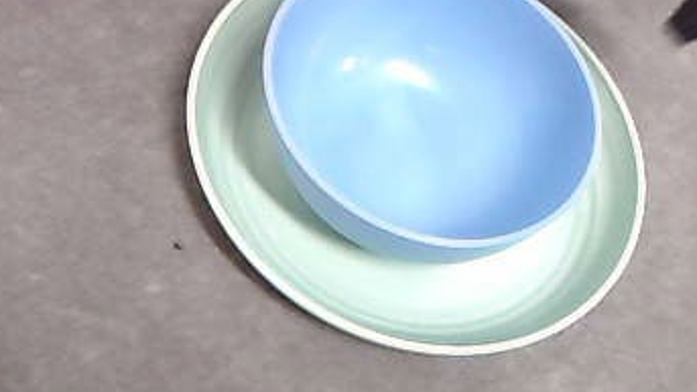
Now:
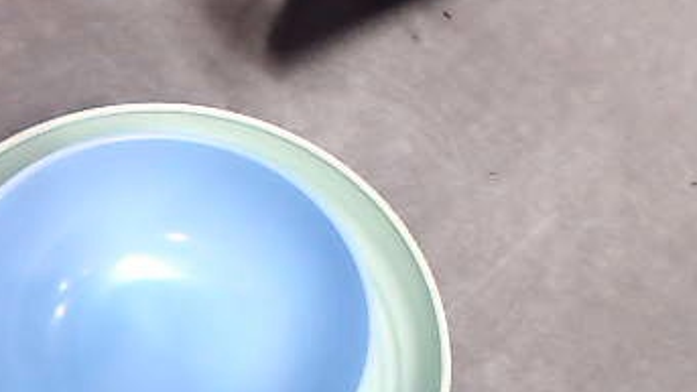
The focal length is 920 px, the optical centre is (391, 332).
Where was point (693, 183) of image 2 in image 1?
out of view
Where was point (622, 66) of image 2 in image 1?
out of view
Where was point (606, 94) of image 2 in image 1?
[681, 113]
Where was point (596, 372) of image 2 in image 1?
[659, 390]
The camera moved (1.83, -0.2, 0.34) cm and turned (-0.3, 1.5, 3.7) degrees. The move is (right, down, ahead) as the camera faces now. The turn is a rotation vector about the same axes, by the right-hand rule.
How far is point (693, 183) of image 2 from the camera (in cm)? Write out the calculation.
In image 1: out of view, so can't triangulate
Depth ≈ 45.6 cm
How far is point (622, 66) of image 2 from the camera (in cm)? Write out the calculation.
In image 1: out of view, so can't triangulate
Depth ≈ 47.6 cm
